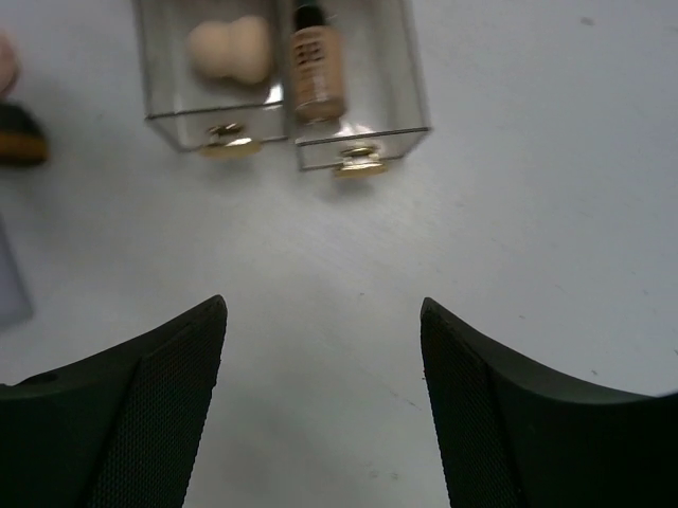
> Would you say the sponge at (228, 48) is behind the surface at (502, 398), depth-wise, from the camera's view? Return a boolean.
True
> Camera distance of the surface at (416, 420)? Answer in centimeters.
It's roughly 29.6 cm from the lens.
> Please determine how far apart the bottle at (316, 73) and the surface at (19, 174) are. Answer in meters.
approx 0.217 m
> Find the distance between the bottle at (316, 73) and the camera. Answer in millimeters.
Roughly 265 mm.
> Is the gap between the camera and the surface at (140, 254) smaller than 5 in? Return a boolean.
False
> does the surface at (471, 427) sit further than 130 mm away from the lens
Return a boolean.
False
